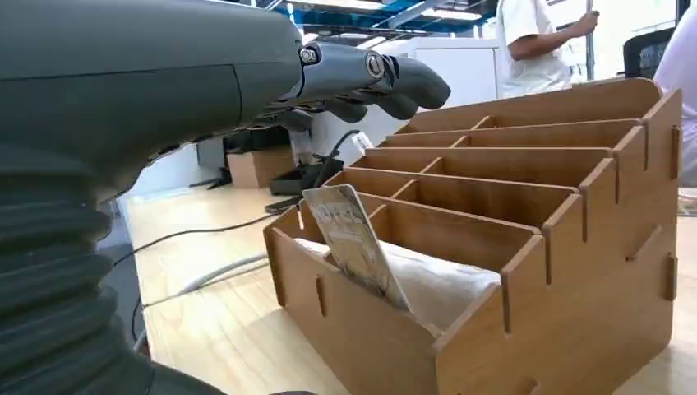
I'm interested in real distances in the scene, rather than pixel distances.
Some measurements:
Operator: Distance between point (313, 295) and point (628, 155) please
Use a full sentence.
Robot: A straight line from point (313, 295) to point (628, 155) would be 166 millimetres long.
Operator: How far is point (499, 204) from where the picture was taken? Use a full sentence.
Robot: Relative to the camera, point (499, 204) sits at a depth of 163 millimetres.
Operator: Tell me how far it is between point (523, 173) and point (499, 204). Use a full sentence.
Robot: The direct distance between point (523, 173) and point (499, 204) works out to 24 millimetres.
Operator: How far away does point (416, 189) sit from the point where this was shot? Tell me briefly.
Robot: Point (416, 189) sits 213 millimetres from the camera.
